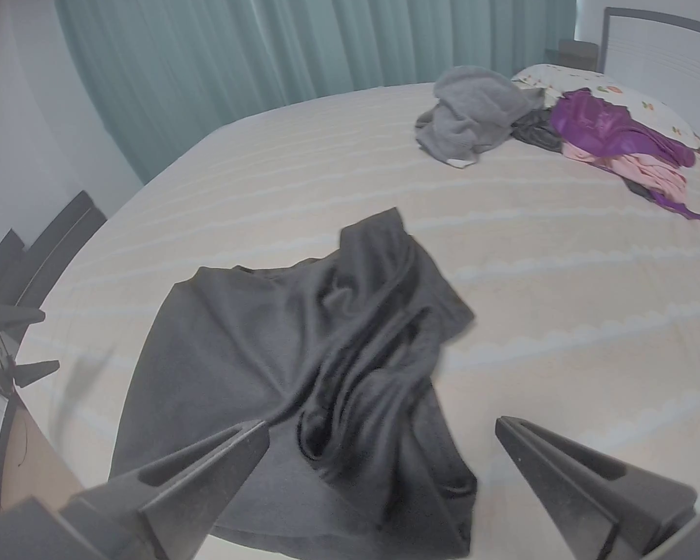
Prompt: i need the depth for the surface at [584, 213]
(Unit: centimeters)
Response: 21.9

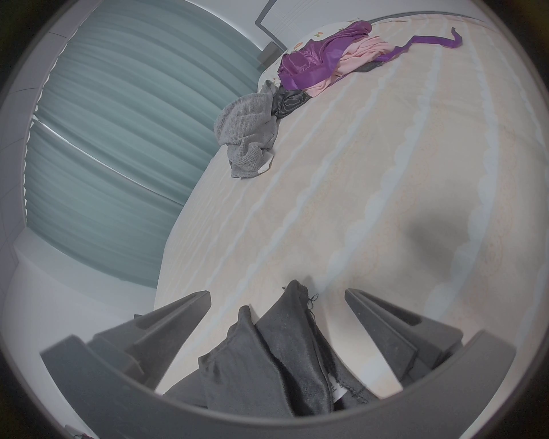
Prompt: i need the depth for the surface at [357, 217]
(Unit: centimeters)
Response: 11.4

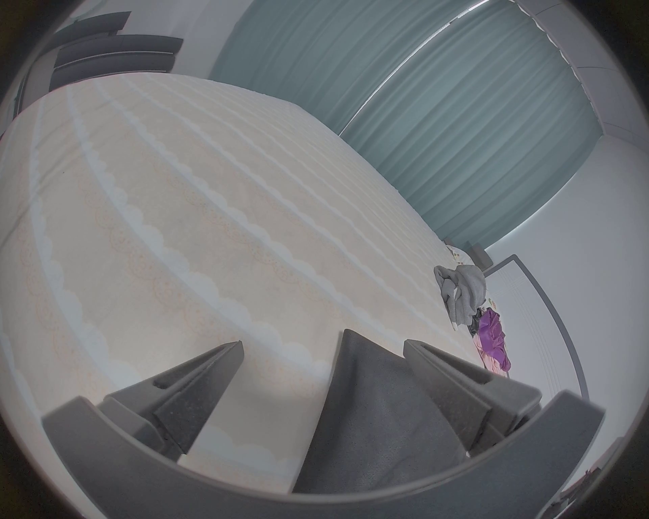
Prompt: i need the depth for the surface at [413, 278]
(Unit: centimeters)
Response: 34.7

